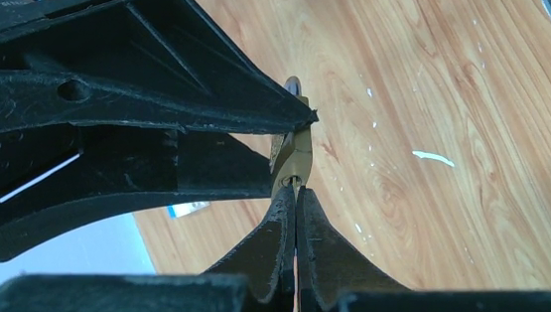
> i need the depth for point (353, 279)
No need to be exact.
It's 0.07 m away.
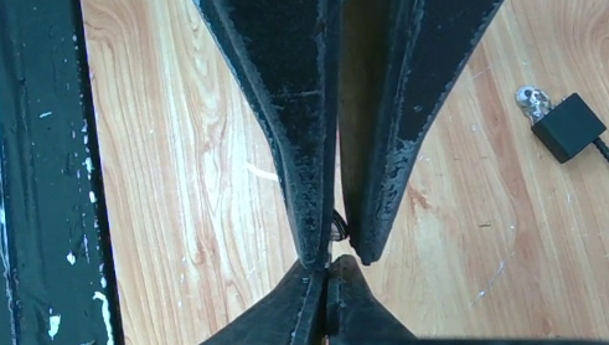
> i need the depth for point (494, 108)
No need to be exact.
It's 0.34 m away.
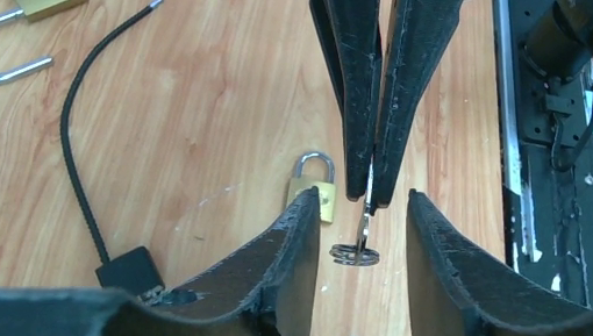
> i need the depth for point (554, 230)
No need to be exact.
It's 0.41 m away.
